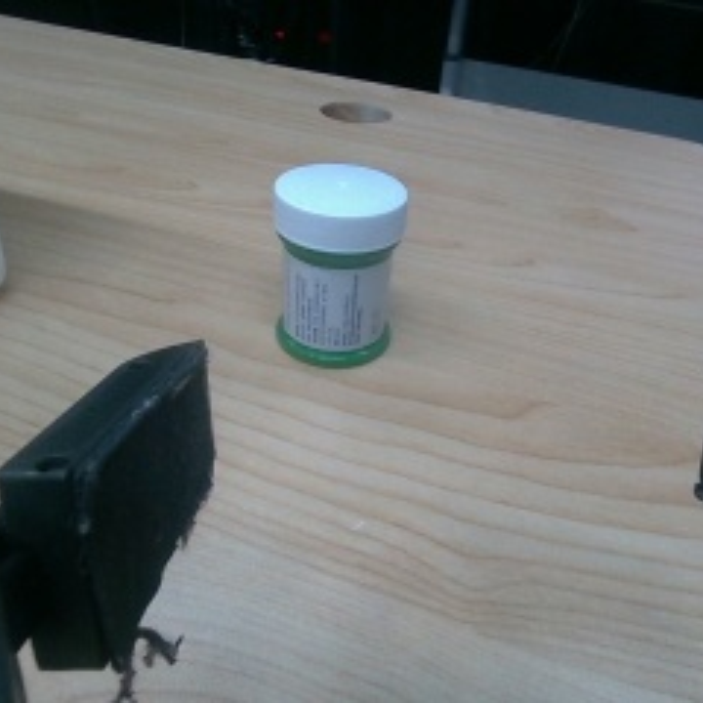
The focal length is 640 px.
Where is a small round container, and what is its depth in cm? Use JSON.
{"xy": [341, 203], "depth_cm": 18.5}
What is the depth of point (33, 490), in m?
0.062
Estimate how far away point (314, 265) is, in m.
0.190
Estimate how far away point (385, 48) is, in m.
1.267
